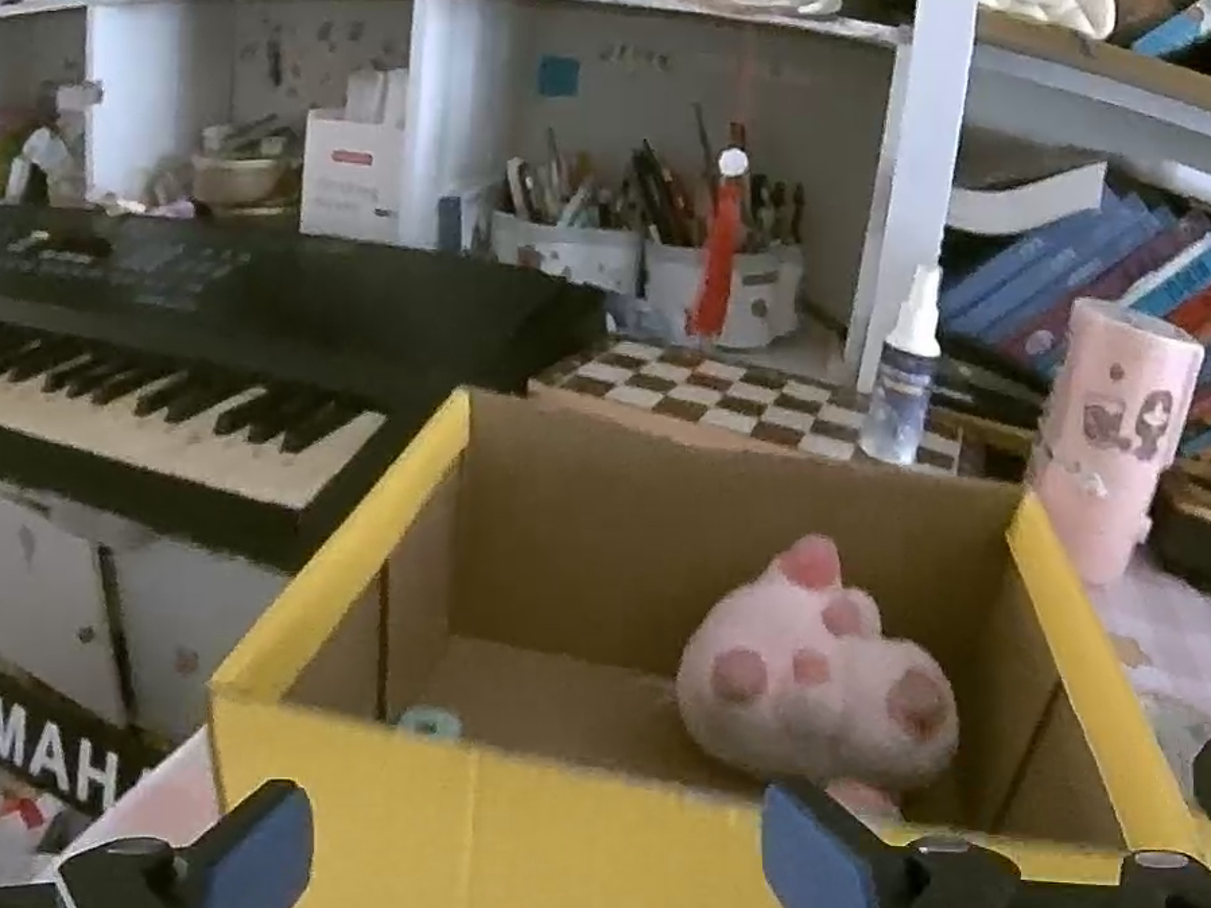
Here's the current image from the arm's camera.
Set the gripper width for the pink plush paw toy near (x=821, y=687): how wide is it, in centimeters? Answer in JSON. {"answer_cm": 9.9}
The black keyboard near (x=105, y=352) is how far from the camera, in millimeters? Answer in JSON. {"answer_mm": 686}
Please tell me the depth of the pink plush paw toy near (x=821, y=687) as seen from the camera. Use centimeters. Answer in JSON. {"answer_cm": 34.2}
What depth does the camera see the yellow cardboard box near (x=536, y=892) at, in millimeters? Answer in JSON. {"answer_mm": 222}
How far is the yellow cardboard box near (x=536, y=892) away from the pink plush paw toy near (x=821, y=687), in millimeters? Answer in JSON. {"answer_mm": 158}
